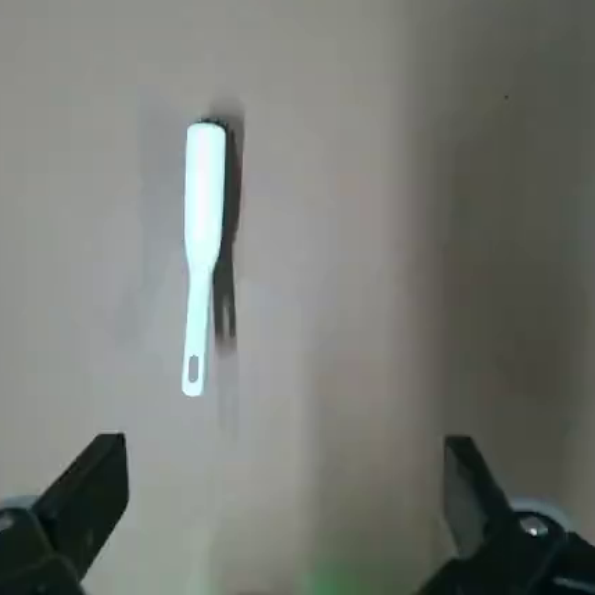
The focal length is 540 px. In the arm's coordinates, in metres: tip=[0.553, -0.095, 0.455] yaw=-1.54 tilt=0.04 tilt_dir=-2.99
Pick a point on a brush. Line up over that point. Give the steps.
Brush: at (200, 247)
Where the gripper would land: (314, 246)
Gap right in the image: about -0.118 m
Gap up in the image: about 0.006 m
Image right, in the arm's axes = (cos(yaw), sin(yaw)) = (cos(-1.54), sin(-1.54)) = (0.031, -1.000)
Image up, in the arm's axes = (-sin(yaw), cos(yaw)) = (1.000, 0.031)
Move = gap right * image right + gap up * image up = -0.118 * (0.031, -1.000) + 0.006 * (1.000, 0.031) = (0.002, 0.118) m
Target = tip + move = (0.553, -0.095) + (0.002, 0.118) = (0.555, 0.023) m
Length of the move = sqrt(0.002^2 + 0.118^2) = 0.118 m
Lined up already (within 0.02 m)? 0.118 >= 0.02, so no
